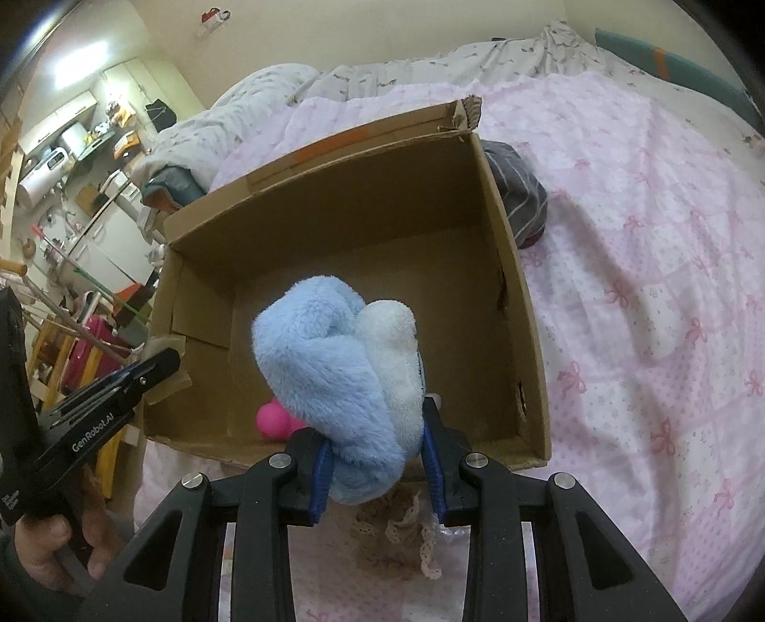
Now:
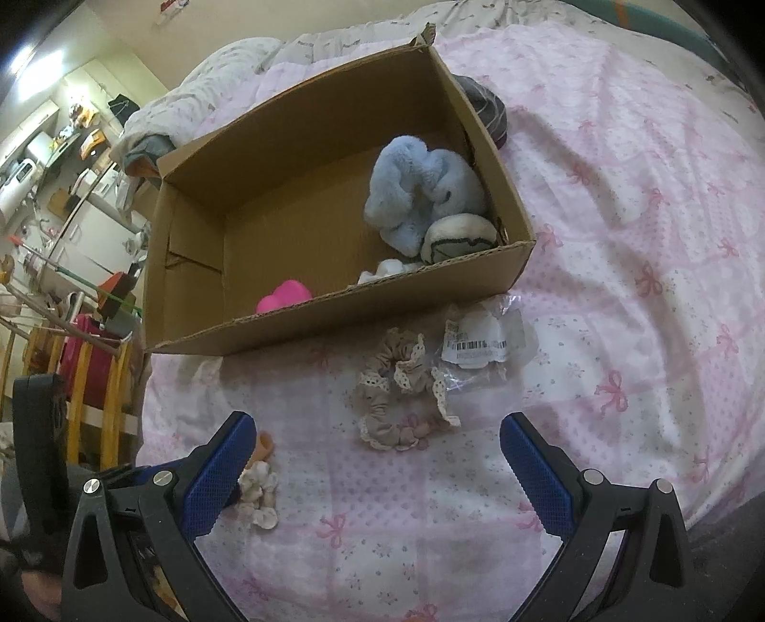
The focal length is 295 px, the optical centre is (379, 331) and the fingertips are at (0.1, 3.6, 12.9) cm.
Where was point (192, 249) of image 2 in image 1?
[197, 325]
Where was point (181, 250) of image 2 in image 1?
[185, 328]
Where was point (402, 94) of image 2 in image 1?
[436, 186]
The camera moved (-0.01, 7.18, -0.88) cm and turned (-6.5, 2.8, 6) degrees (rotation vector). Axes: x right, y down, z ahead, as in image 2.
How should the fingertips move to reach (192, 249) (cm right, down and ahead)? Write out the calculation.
Same point in image 1: (197, 325)
Lens distortion: too large to triangulate
Depth by eye ~ 25.3 cm
Right of the camera ~ -19.5 cm
Down from the camera ~ -8.6 cm
From the fingertips = (right, down, depth) - fingertips = (-19.5, -8.6, 25.3) - (0.1, 3.6, 12.9) = (-19.6, -12.2, 12.4) cm
Between the fingers? no
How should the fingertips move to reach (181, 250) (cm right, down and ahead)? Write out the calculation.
Same point in image 1: (185, 328)
Lens distortion: too large to triangulate
Depth by eye ~ 23.9 cm
Right of the camera ~ -19.9 cm
Down from the camera ~ -8.2 cm
From the fingertips = (right, down, depth) - fingertips = (-19.9, -8.2, 23.9) - (0.1, 3.6, 12.9) = (-20.0, -11.8, 11.0) cm
Between the fingers? no
